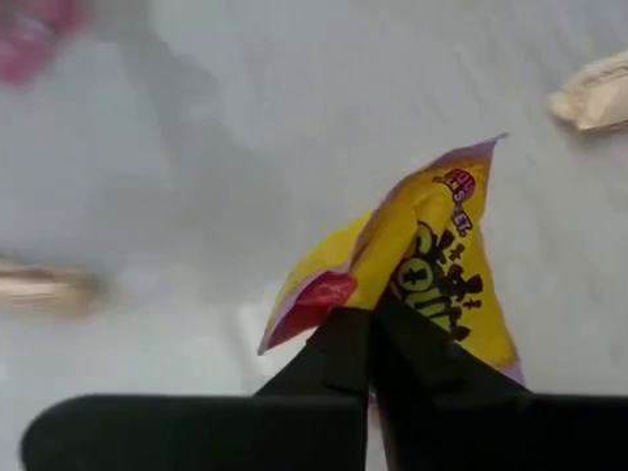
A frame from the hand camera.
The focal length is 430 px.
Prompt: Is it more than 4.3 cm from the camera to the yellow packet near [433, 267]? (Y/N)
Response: Y

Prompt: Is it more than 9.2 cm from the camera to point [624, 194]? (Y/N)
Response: Y

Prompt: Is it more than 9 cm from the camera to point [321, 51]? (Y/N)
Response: Y

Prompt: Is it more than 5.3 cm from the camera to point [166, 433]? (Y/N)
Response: N

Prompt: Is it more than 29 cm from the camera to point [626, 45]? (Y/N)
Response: N

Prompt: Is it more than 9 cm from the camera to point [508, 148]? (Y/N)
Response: Y

